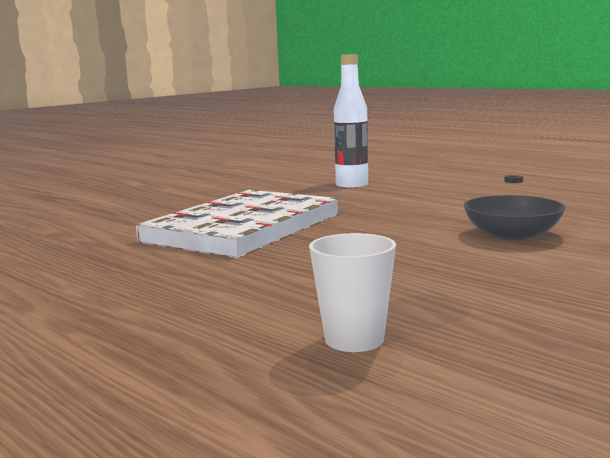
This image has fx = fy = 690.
Which is nearest the camera out of the book at (237, 222) and the bottle at (351, 128)? Answer in a sentence.

Pretty sure it's the book.

Looking from the camera, how much further away is the bowl at (514, 208) than the cup at (353, 288)? Report lengths in cm. Round it. Tell me briefly.

Around 39 centimetres, I think.

Is the spot at (337, 185) nearer the camera than the spot at (580, 457), or is it the reverse? Tell me briefly.

Should be the spot at (580, 457).

